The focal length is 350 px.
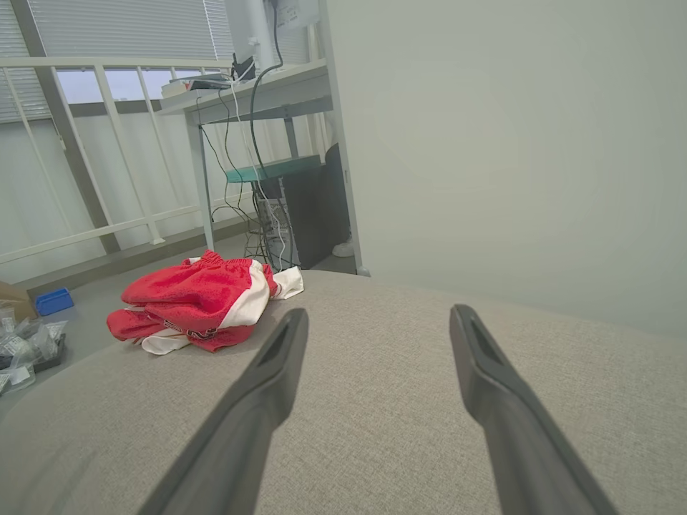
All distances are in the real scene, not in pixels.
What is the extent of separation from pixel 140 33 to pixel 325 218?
1647 mm

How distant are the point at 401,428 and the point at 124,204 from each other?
2445mm

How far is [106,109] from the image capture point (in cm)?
212.3

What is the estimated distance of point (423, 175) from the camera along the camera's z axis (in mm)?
744

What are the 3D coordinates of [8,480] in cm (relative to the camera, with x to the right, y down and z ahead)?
(-28.5, 18.9, 29.4)

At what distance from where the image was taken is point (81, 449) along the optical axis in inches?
12.11

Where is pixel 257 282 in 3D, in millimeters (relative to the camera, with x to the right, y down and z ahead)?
(-100, 30, 421)

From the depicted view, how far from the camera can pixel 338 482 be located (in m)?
0.219

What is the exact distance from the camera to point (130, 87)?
2211mm

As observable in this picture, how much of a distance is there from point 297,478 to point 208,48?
290.8 cm

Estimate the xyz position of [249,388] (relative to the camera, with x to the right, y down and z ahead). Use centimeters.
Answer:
(-2.0, 2.8, 7.5)

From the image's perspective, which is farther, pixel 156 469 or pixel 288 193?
pixel 288 193

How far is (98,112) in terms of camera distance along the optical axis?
82.97 inches

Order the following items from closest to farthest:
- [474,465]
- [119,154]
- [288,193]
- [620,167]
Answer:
[474,465], [620,167], [288,193], [119,154]

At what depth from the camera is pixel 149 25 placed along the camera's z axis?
7.468ft

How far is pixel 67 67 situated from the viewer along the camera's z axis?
1.997 m

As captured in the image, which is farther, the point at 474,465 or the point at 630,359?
the point at 630,359

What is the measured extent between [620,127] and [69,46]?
8.403 ft

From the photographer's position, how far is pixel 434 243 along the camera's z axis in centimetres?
77.9

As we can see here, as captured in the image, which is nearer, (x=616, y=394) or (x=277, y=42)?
(x=616, y=394)

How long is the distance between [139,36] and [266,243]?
161.1 cm

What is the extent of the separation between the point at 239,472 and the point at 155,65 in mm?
2728

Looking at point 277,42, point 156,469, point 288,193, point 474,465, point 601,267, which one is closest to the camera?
point 474,465
